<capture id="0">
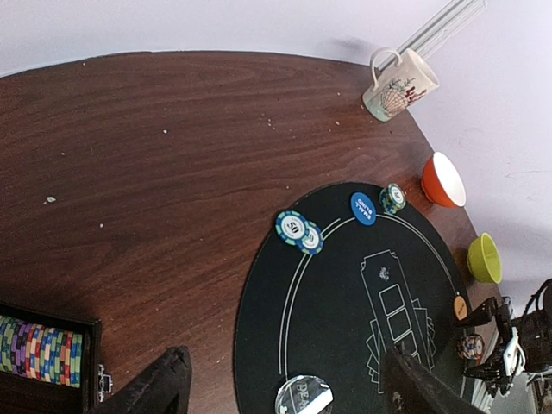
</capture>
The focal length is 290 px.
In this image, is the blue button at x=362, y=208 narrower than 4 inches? Yes
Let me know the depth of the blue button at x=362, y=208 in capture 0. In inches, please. The camera is separated from the blue button at x=362, y=208 in capture 0 by 15.4 inches.
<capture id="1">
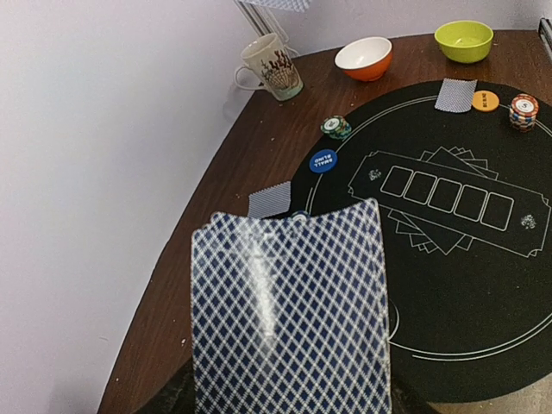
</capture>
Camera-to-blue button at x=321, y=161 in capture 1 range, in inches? From the lens, the blue button at x=321, y=161 in capture 1 is about 18.1 inches away.
